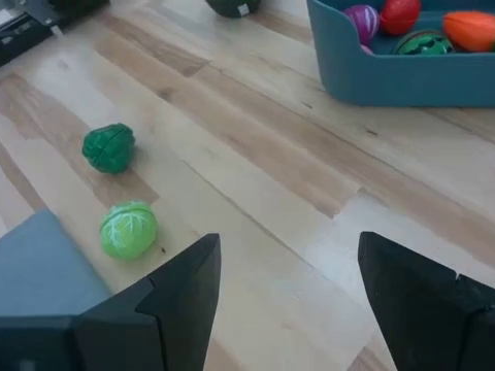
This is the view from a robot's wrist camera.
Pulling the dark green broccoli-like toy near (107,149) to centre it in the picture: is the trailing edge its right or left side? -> left
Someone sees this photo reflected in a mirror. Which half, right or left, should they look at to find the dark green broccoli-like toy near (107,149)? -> right
